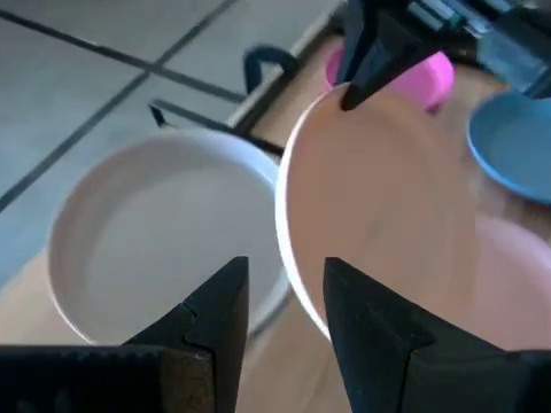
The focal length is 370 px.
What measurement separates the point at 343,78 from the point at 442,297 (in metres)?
0.17

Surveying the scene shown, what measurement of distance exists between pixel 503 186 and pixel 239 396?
413mm

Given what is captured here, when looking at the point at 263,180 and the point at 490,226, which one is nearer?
the point at 263,180

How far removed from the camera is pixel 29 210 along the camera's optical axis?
5.205 feet

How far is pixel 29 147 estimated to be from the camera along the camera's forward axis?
181.1 centimetres

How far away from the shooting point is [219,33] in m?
2.26

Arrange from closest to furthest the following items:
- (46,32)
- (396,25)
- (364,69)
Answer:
(396,25) → (364,69) → (46,32)

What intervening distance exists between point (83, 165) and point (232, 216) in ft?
5.55

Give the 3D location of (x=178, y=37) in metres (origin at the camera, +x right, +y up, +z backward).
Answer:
(-0.601, 1.046, -2.269)

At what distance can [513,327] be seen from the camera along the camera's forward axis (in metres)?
0.39

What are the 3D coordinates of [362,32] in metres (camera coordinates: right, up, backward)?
(0.050, 0.101, -0.219)

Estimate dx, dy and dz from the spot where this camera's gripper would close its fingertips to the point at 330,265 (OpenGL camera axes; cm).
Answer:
(1.0, 0.4, 0.7)

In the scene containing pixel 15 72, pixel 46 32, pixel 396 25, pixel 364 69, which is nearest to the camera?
pixel 396 25

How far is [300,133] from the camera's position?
221mm

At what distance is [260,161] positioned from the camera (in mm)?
305

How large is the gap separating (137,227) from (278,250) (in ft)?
0.36

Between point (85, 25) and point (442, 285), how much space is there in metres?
2.86

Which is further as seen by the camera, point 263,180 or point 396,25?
point 263,180

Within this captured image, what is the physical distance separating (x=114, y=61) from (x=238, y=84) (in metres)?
0.81

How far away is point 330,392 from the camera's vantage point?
1.200ft

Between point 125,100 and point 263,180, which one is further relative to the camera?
point 125,100

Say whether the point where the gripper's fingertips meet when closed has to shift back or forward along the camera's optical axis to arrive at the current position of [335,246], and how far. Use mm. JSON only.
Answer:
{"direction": "forward", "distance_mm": 129}

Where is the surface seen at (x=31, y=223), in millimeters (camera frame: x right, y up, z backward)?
(-1055, -72, -1545)

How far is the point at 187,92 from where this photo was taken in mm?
1968

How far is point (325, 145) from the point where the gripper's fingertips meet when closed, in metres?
0.15

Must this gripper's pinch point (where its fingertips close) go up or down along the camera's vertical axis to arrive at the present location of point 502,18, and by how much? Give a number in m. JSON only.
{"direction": "up", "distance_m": 0.098}

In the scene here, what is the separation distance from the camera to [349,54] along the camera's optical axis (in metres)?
0.23
